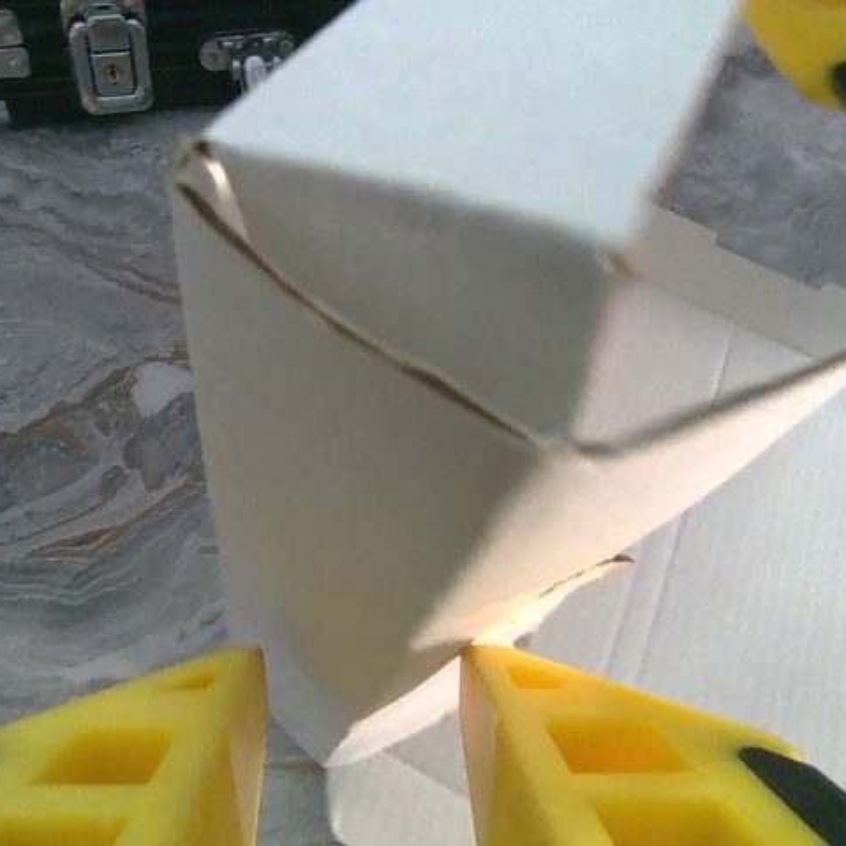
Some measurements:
Question: Would the centre of the photo get closer to the black case located at x=57, y=60 if the black case located at x=57, y=60 were nudged slightly rightward?
Answer: yes

Question: If the black case located at x=57, y=60 were pushed to the right in the image, would it end up nearer the photo's centre?
Answer: yes

